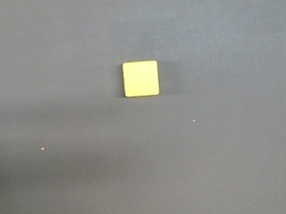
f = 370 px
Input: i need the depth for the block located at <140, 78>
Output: approximately 53.2 cm
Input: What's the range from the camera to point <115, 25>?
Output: approximately 56.4 cm
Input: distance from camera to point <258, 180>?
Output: approximately 59.1 cm
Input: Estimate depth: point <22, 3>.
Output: approximately 56.0 cm
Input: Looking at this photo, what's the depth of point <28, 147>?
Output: approximately 58.7 cm
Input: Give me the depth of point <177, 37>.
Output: approximately 56.5 cm
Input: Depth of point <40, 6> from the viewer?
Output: approximately 56.1 cm
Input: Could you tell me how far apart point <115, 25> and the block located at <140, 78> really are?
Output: approximately 9.8 cm
